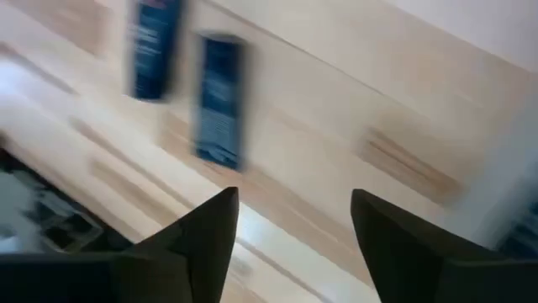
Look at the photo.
(1) how far forward along the tool axis is the dark navy blue small tube at (x=157, y=23) relative to the finger tips
Solution: Estimated 11.3 cm.
(2) For the gripper to line up with the dark navy blue small tube at (x=157, y=23), what vertical move in the gripper frame is needed?
Solution: Go 7.3 cm up.
(3) Is the dark navy blue small tube at (x=157, y=23) leftward or rightward of the gripper?
Solution: Left, as far as I can tell.
